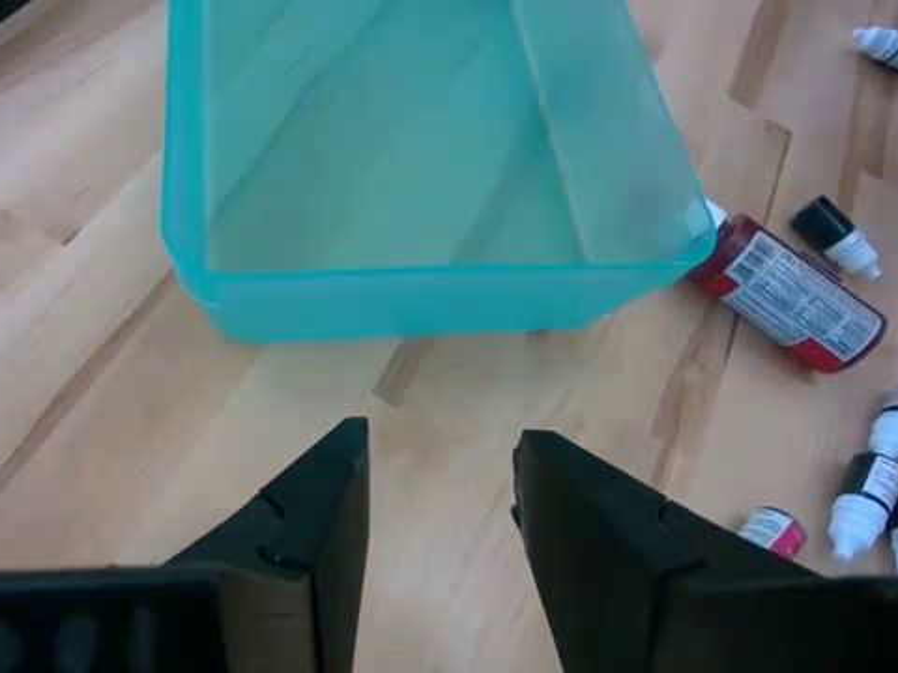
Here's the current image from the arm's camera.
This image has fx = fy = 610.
**Question:** Would a 10in advance of the TCP along its approach vector fall short of the tray at pixel [408, 171]? (yes/no)
**Answer:** no

**Question:** Is the gripper's aim off the tray at pixel [408, 171] by no more than 0.75in? (yes/no)
**Answer:** no

**Question:** State the lateral offset of the larger dark red bottle at pixel [792, 296] with respect to the gripper tips. Give it in inches. Round it.
**Answer:** right by 6in

**Question:** What's the remaining forward stroke to the larger dark red bottle at pixel [792, 296] (inches)? Round it.
**Answer:** approx. 6in

